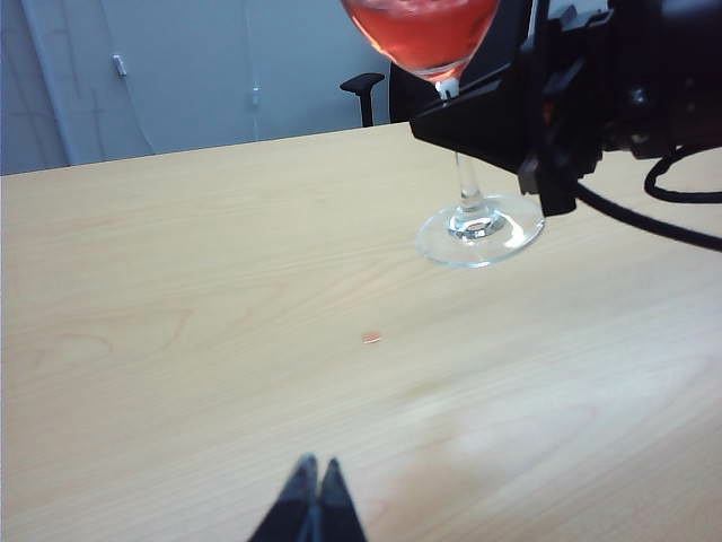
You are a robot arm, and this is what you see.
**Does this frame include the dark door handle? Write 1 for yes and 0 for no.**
0

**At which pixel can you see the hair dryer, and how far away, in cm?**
Not in the image

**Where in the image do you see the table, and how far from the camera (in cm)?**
[169, 339], 35.0 cm

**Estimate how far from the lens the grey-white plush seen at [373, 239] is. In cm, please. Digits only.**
Grey-white plush not visible

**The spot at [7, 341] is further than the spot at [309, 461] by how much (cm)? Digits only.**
7.9

